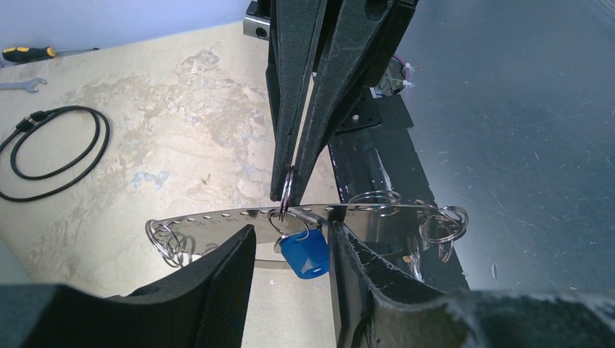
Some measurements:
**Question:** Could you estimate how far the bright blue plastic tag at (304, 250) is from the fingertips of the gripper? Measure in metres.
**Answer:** 0.013 metres.

